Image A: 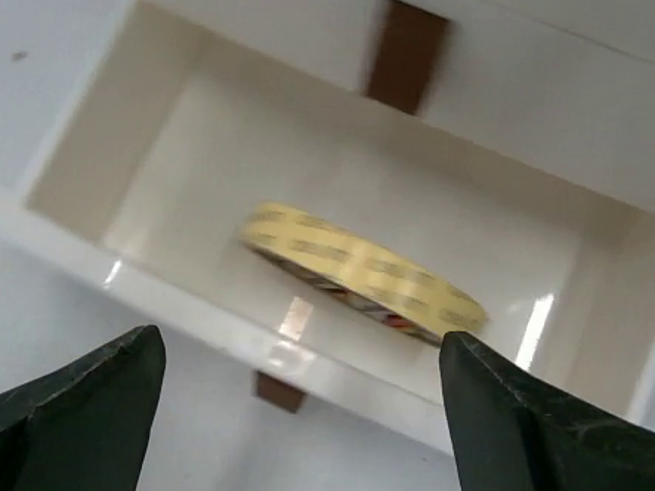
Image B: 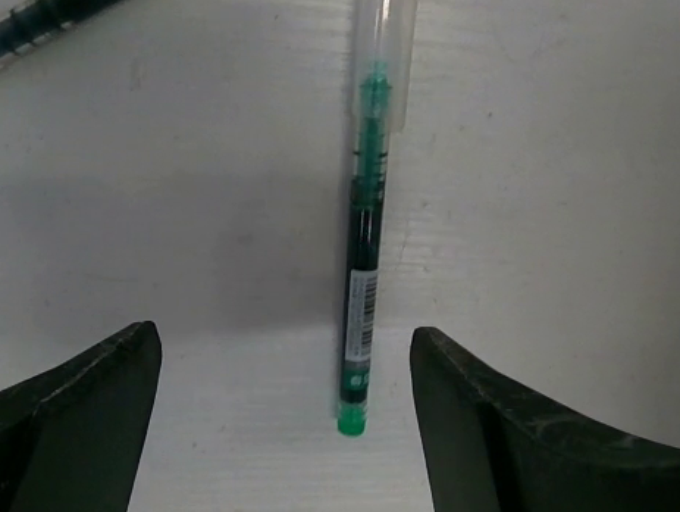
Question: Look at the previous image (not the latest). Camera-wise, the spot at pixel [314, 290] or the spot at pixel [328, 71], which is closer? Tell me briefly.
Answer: The spot at pixel [328, 71] is in front.

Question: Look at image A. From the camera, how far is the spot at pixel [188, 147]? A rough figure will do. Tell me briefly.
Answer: It's roughly 30 cm from the lens.

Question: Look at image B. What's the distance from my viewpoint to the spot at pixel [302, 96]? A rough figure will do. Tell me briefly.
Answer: Roughly 16 cm.

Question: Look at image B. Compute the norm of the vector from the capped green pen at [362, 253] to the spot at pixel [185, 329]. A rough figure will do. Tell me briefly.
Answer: It's about 6 cm.

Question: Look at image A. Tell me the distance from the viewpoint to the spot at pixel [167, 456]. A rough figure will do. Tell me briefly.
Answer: Roughly 27 cm from the viewpoint.

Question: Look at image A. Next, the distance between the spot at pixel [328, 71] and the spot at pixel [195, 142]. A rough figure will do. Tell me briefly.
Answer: They're about 11 cm apart.

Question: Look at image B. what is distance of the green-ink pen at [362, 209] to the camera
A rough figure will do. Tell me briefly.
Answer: The green-ink pen at [362, 209] sits about 16 cm away.

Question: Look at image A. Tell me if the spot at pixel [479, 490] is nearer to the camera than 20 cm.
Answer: Yes.

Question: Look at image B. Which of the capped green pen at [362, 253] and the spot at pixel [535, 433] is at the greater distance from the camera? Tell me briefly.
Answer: The capped green pen at [362, 253] is further.

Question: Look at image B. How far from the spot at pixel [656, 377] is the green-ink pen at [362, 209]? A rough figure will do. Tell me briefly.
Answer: About 13 cm, straight-line.

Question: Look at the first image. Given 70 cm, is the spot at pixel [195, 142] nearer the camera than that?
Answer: Yes.

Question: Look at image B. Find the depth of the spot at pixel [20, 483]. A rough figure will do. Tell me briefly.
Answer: It's about 8 cm away.

